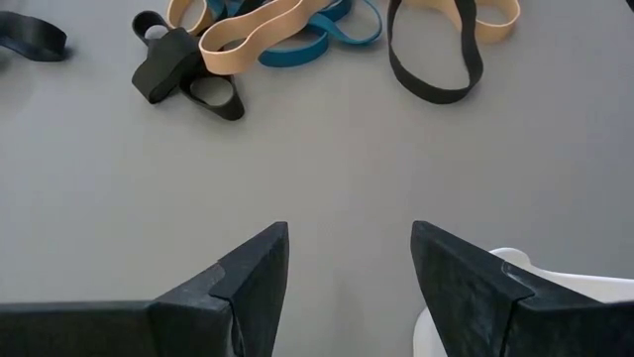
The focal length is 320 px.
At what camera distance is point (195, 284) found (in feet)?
0.21

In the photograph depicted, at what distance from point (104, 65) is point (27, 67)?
60 millimetres

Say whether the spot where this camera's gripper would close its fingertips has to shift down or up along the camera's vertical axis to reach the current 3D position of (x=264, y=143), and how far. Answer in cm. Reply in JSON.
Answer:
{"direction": "up", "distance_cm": 4.5}

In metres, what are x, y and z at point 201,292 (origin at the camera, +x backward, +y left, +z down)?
(-0.061, 0.023, 0.021)

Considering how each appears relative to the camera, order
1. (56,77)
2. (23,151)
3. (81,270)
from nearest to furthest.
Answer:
(81,270) < (23,151) < (56,77)

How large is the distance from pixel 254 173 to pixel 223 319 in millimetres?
156

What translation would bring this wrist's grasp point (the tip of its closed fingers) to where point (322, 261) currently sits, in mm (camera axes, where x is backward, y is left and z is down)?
(-72, 9, 26)

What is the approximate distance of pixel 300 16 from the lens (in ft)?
0.75

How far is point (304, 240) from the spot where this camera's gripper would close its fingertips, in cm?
8.0

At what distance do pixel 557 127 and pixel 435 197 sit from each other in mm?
102

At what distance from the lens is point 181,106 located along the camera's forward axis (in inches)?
8.99

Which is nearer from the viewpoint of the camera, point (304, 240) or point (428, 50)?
point (304, 240)

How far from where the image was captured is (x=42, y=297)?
0.18 m

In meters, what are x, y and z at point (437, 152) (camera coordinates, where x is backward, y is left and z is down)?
(-0.208, -0.076, -0.019)

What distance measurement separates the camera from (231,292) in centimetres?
6.1

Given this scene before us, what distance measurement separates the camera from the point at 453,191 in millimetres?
196

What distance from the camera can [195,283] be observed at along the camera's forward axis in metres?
0.07

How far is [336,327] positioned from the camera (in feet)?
0.55

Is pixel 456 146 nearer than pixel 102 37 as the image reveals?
Yes

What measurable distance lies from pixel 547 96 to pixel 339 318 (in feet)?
0.68

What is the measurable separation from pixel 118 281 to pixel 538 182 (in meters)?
0.26

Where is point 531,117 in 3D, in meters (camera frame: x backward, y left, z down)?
(-0.217, -0.144, -0.044)

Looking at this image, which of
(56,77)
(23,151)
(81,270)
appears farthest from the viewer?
(56,77)

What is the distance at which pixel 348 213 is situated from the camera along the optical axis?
0.19 meters

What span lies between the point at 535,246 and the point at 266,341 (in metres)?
0.17

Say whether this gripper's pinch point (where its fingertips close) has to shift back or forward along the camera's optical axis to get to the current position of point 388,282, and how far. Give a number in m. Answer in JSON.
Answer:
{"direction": "forward", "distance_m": 0.066}
